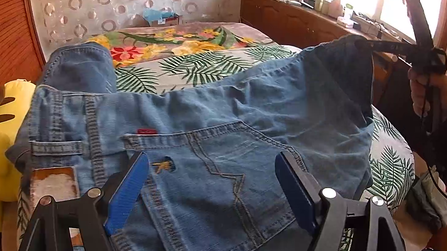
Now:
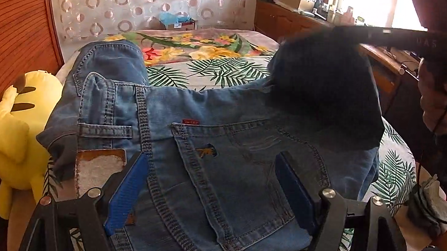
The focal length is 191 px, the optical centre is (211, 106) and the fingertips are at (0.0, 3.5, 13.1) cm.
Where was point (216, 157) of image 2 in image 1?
[174, 172]
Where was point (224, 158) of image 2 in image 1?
[184, 172]
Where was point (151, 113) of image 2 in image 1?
[103, 125]
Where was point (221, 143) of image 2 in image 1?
[183, 155]
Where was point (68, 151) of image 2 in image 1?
[28, 168]
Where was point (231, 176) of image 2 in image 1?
[192, 194]
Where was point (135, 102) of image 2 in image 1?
[84, 114]
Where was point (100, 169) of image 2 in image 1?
[51, 189]
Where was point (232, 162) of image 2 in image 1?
[194, 177]
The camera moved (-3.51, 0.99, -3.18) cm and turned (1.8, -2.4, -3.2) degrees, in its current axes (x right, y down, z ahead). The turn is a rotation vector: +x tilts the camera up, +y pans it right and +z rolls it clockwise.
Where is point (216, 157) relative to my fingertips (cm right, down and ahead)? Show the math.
Same point in image 1: (174, 172)
Lens distortion: small
Corrected for the turn = (174, 172) rotated by (-1.8, 2.4, 3.2) degrees = (178, 176)
Disparity in x = 178 − 216 = -38 px
Pixels from centre = 178 − 211 = -33 px
Depth = (focal length × move right − pixels from centre × move ahead) / disparity = (191 × (-3.51) − (-33) × (-3.18)) / (-38) = (-670.41 − 104.94) / (-38) = -775.35 / (-38) = 20.4 cm
Right of the camera ≈ 0.5 cm
Down from the camera ≈ 5.7 cm
Offset = (right, down, depth) − fingertips = (0.5, 5.7, 20.4) − (0.0, 3.5, 13.1) = (0.5, 2.2, 7.3) cm
If I closed now, would that point be between the fingertips? no
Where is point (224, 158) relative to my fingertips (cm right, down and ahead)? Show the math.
Same point in image 1: (184, 172)
Lens distortion: small
Corrected for the turn = (184, 172) rotated by (-1.8, 2.4, 3.2) degrees = (188, 177)
Disparity in x = 188 − 224 = -36 px
Pixels from centre = 188 − 211 = -23 px
Depth = (focal length × move right − pixels from centre × move ahead) / disparity = (191 × (-3.51) − (-23) × (-3.18)) / (-36) = (-670.41 − 73.14) / (-36) = -743.55 / (-36) = 20.7 cm
Right of the camera ≈ 1.4 cm
Down from the camera ≈ 5.8 cm
Offset = (right, down, depth) − fingertips = (1.4, 5.8, 20.7) − (0.0, 3.5, 13.1) = (1.4, 2.3, 7.6) cm
If I closed now, would that point be between the fingertips? no
